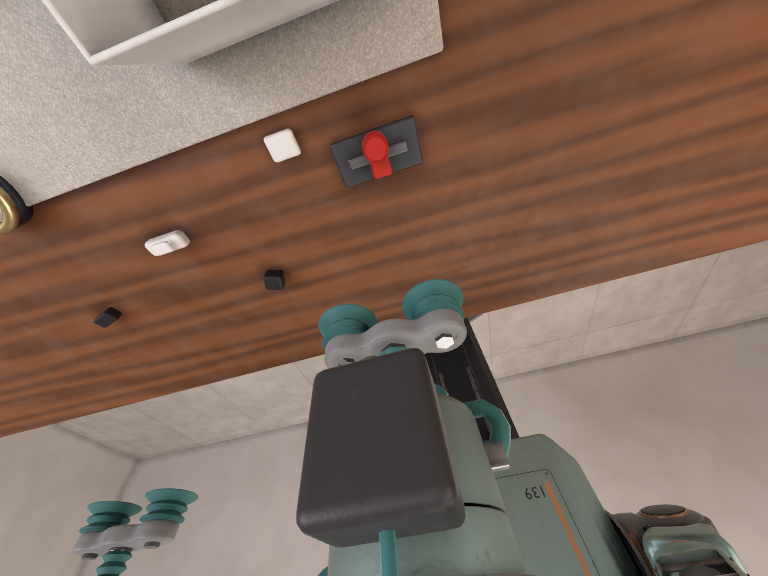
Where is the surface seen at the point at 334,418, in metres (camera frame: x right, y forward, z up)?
(-0.012, 0.066, -0.031)

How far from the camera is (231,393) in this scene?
6.189ft

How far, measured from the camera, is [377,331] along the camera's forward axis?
0.131m

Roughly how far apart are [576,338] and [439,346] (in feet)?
6.842

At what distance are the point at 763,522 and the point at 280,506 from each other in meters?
2.421

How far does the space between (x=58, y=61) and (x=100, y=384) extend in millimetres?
571

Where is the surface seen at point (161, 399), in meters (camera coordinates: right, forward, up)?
(-1.477, 1.867, -0.740)

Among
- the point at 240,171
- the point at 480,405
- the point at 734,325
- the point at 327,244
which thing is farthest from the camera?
the point at 734,325

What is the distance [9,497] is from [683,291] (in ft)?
13.542

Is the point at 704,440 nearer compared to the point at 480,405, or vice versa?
the point at 480,405

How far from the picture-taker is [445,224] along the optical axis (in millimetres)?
400

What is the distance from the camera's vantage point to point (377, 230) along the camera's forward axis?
39.7 cm

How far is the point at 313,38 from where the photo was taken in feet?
0.854

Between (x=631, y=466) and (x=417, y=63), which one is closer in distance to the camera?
(x=417, y=63)

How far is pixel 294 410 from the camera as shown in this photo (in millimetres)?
2084

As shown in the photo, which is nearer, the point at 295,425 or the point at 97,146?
the point at 97,146

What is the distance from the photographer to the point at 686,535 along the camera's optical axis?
37.9cm

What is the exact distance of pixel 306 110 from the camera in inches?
11.88

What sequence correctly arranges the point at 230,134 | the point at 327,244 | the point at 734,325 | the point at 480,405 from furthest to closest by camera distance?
the point at 734,325 → the point at 327,244 → the point at 230,134 → the point at 480,405

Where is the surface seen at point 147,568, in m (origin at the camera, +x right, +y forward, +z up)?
(-1.487, 1.768, -1.764)

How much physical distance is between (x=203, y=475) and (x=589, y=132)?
288.8 centimetres

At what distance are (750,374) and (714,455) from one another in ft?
1.973

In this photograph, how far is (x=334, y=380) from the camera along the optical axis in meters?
0.074
